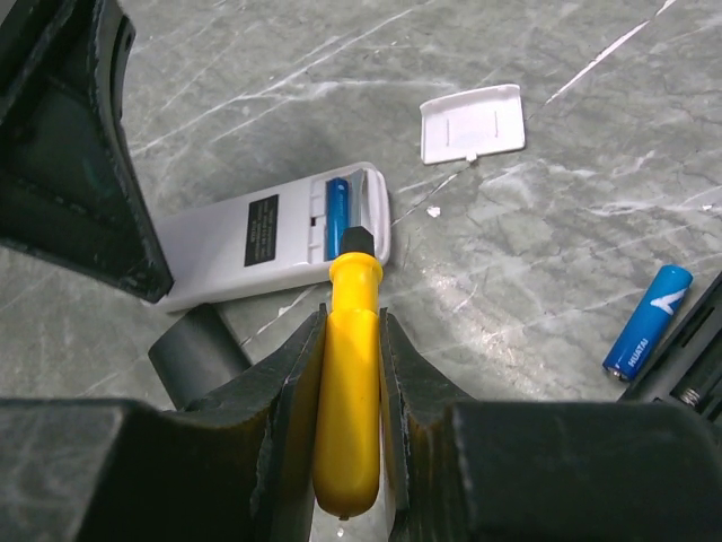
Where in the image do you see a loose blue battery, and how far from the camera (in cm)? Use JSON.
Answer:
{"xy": [649, 322], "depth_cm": 14.6}

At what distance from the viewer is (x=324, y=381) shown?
0.403 ft

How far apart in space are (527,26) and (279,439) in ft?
0.806

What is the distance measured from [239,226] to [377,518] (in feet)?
0.475

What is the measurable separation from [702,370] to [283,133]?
23.1 centimetres

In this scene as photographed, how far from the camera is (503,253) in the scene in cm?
18.5

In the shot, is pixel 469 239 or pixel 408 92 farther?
pixel 408 92

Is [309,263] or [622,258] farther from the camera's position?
[309,263]

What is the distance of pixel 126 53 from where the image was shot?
191mm

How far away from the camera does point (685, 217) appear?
6.53 inches

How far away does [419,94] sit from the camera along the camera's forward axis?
0.241 meters

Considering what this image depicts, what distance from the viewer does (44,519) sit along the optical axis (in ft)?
0.097

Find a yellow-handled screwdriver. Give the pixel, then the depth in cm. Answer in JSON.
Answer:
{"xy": [351, 385], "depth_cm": 11.9}

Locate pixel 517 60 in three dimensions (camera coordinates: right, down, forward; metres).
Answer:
(0.076, -0.108, 0.228)

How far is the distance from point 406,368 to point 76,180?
6.14 inches

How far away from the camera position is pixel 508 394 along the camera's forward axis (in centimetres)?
16.0

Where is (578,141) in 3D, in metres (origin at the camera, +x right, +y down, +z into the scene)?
(0.092, -0.056, 0.195)

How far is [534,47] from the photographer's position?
8.97 inches

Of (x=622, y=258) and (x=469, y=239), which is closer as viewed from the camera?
(x=622, y=258)

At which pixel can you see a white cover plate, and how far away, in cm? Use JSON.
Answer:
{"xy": [474, 123], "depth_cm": 21.7}

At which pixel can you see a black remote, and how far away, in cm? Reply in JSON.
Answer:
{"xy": [690, 378], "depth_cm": 13.4}
